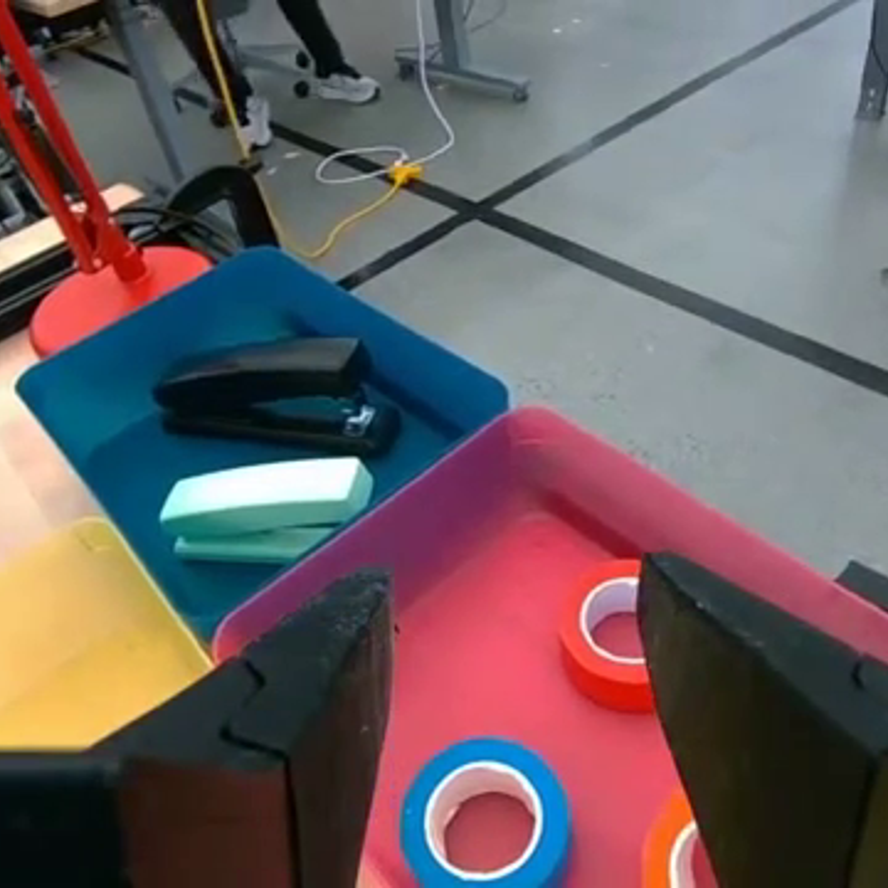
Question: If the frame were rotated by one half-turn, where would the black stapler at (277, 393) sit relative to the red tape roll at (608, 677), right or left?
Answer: right

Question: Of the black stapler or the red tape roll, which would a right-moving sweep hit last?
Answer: the red tape roll

